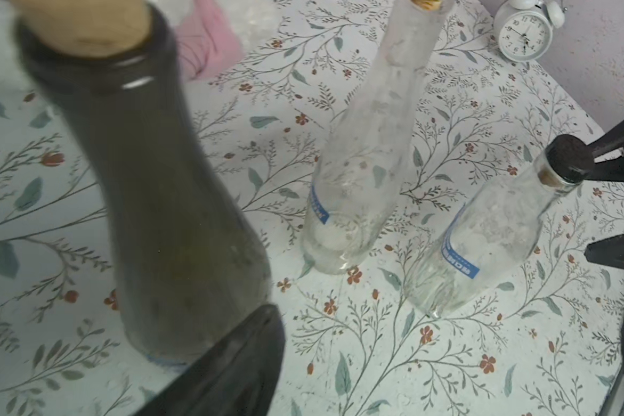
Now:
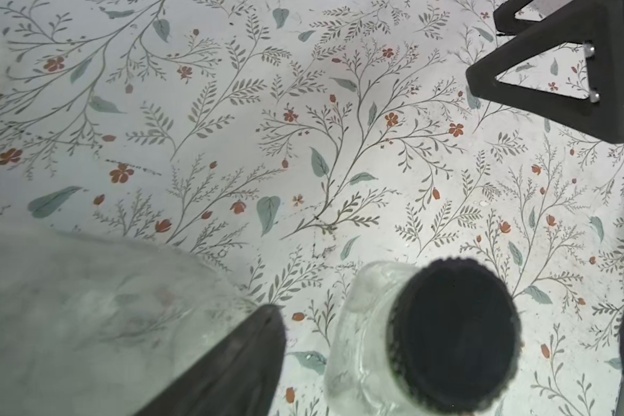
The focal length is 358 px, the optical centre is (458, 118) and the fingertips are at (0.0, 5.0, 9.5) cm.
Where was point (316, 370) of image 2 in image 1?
[394, 286]
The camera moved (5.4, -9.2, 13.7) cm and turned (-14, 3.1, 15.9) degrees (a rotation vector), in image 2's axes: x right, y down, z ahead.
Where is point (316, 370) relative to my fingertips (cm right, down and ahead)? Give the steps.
Match in image 1: (394, 286)
Lens distortion: small
With the camera's turn undone = (394, 286) rotated by (14, -3.1, -15.9) degrees = (414, 203)
Disparity in y = 203 - 370 = -167 px
Pixels from centre = 203 - 118 = 85 px
Depth = (focal length · move down - pixels from centre · move ahead) / disparity = (358 · (-9.2) - 85 · 13.7) / (-167) = (-3293.6 - 1164.5) / (-167) = -4458.1 / (-167) = 26.7 cm
Right of the camera ≈ -10.5 cm
Down from the camera ≈ 17.7 cm
Offset = (right, down, depth) - fingertips = (-10.5, 17.7, 26.7) - (0.0, 5.0, 9.5) = (-10.5, 12.7, 17.2) cm
Between the fingers? no
